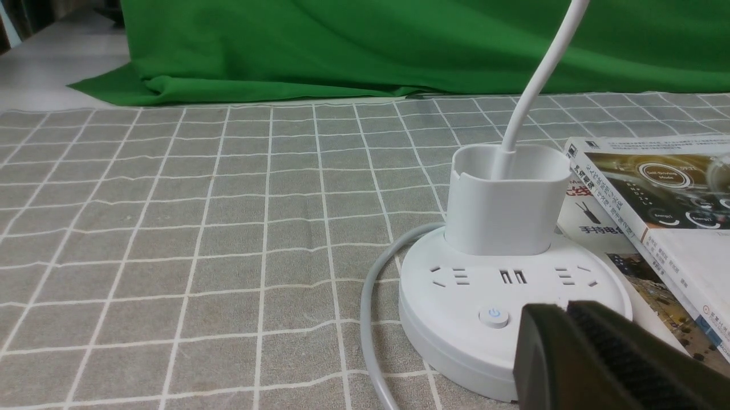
<question>I'm trying to figure out if the power button near <493, 316> or the spot at <104, 183> is closer to the camera. Which? Tell me briefly.</question>
<answer>Looks like the power button near <493, 316>.</answer>
<question>Guess how far the spot at <243, 388> is from the lens. Report lengths in millimeters. Tell me briefly.</question>
<answer>Roughly 275 millimetres from the viewpoint.</answer>
<question>Relative to the spot at <15, 374>, how far back does the spot at <39, 291> sit? Report lengths in millimeters. Tell me briefly.</question>
<answer>54 millimetres more distance.</answer>
<question>The spot at <170, 267> is how far from the camera? Report lengths in millimeters. Tell me briefly.</question>
<answer>Around 359 millimetres.</answer>
<question>Where along the depth axis is the spot at <603, 294>, counting from the camera? Report lengths in millimeters. Tell me briefly.</question>
<answer>Close to 301 millimetres.</answer>
<question>How far is the spot at <383, 230> from where the picture was taken? Report lengths in millimeters. Tell me briefly.</question>
<answer>It's 397 millimetres away.</answer>
<question>what's the real distance the spot at <15, 374> to the power button near <493, 316>
Report lengths in millimeters. Tell me briefly.</question>
<answer>Around 262 millimetres.</answer>
